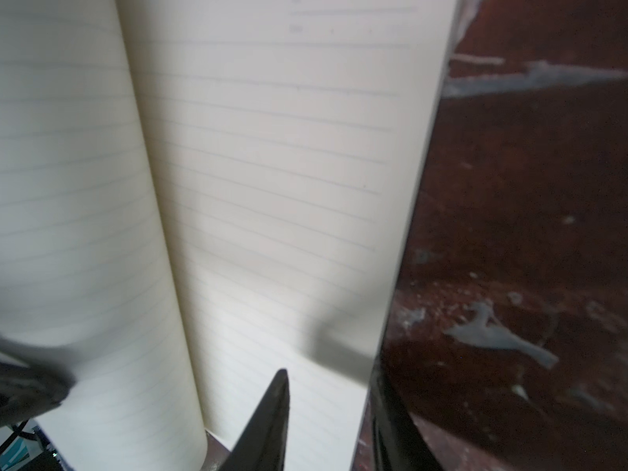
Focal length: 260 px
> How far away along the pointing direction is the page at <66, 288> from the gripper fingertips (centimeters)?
0.5 cm.
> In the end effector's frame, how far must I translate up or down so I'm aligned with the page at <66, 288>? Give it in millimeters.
Up by 34 mm.
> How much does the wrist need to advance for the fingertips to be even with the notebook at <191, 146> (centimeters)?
3.3 cm.
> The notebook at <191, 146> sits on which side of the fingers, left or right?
Left.
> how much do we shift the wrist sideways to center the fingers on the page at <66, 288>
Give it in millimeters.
Left by 85 mm.
